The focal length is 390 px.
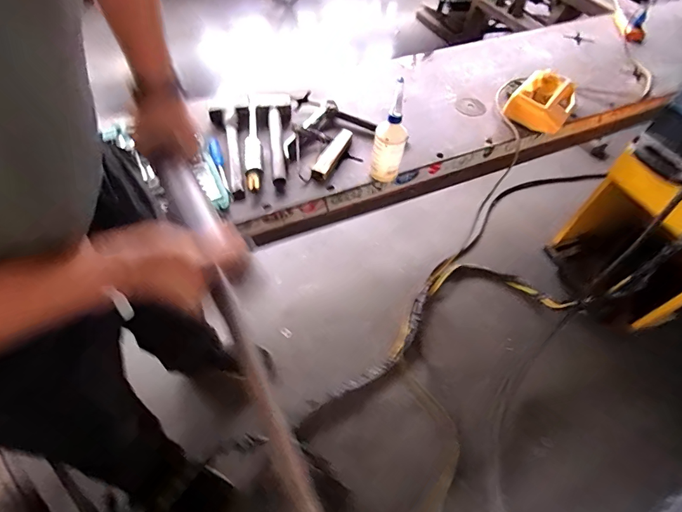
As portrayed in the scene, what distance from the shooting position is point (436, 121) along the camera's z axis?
118.7 cm

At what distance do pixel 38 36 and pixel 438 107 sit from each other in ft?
3.718

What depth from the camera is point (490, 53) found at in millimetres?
1358

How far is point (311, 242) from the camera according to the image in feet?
5.049

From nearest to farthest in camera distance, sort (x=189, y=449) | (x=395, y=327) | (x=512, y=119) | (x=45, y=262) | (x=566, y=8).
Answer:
1. (x=45, y=262)
2. (x=189, y=449)
3. (x=512, y=119)
4. (x=395, y=327)
5. (x=566, y=8)

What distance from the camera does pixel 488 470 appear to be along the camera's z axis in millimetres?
1072

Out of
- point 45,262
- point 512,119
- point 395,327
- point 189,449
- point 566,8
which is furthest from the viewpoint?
point 566,8

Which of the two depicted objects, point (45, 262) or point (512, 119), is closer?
point (45, 262)

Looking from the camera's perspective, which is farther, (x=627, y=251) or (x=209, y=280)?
(x=627, y=251)

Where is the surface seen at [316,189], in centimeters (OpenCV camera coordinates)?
(-6.2, -16.1, 94.4)

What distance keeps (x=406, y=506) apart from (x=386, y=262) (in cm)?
79.9

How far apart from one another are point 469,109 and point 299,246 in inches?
30.05

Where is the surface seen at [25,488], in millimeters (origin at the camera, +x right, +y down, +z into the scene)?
(-554, 407, 653)

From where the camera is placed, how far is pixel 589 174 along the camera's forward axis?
1.843 metres

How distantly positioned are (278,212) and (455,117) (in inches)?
24.55

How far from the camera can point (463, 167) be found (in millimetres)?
1176

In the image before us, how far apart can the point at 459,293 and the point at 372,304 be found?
0.362 m

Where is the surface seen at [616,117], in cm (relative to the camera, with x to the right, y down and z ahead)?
(91.3, -46.0, 134.6)

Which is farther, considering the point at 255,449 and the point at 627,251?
the point at 627,251

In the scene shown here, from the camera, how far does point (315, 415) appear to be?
1.157 metres

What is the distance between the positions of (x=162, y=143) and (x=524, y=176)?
5.412 feet

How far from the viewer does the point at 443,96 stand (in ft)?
4.065

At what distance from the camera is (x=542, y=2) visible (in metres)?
2.152
